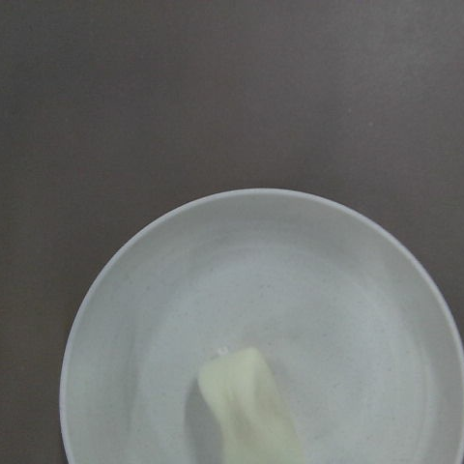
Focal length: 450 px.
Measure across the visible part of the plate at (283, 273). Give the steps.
Real size ≈ 18.2 cm
Edge pixels: (72, 326), (455, 326)
Size in the image = 455 - 72 = 383 px
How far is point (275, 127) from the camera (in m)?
0.256
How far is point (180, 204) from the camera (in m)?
0.253
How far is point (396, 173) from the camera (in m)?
0.250
